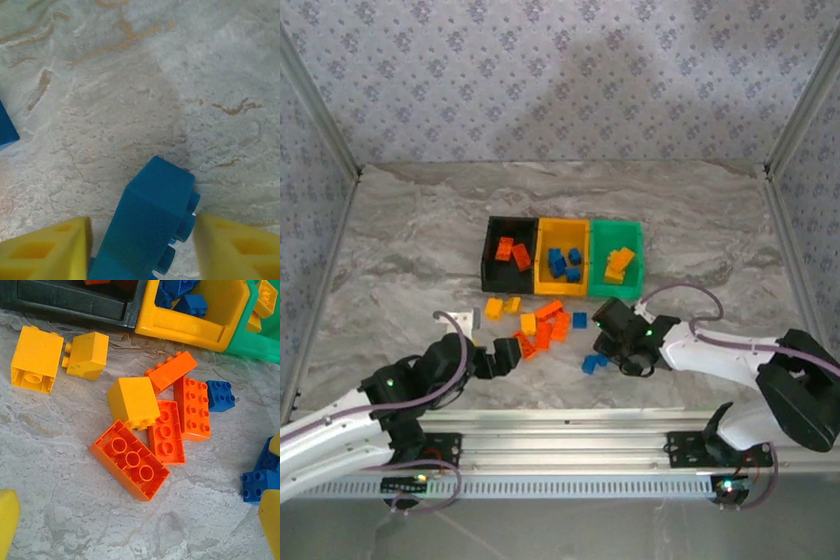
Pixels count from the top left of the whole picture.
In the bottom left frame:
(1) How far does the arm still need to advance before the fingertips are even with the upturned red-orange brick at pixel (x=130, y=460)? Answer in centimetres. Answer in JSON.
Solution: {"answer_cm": 9.6}
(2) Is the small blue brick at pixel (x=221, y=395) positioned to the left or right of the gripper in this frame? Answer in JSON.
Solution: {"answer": "right"}
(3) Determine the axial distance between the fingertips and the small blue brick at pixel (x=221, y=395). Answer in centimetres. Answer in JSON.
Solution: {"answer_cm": 18.1}
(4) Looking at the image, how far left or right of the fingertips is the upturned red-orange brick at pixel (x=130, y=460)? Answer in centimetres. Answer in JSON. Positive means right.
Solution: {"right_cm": -0.7}
